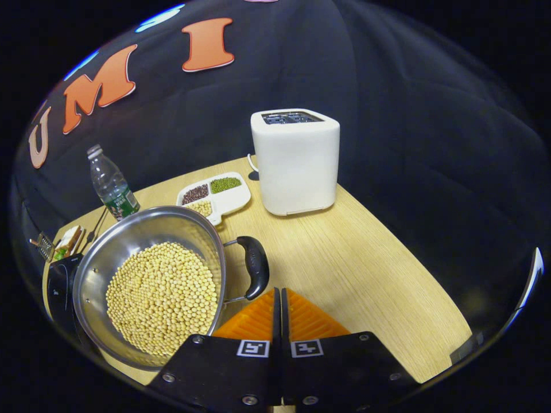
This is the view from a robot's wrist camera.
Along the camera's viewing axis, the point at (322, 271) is 7.8 in out.
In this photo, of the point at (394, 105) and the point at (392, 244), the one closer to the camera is the point at (392, 244).
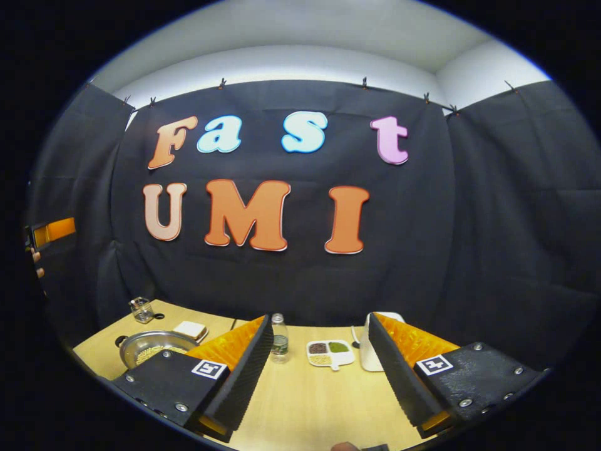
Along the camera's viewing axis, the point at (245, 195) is 30.0 in out.
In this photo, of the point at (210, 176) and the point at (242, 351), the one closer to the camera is the point at (242, 351).
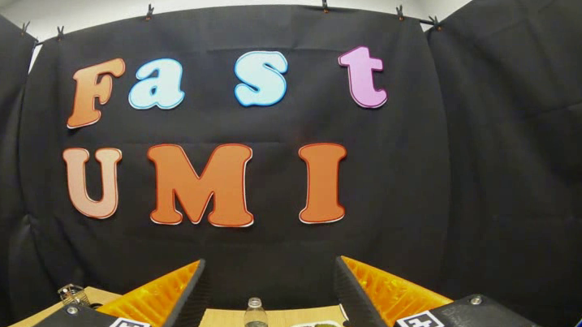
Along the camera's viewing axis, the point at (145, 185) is 29.9 in out.
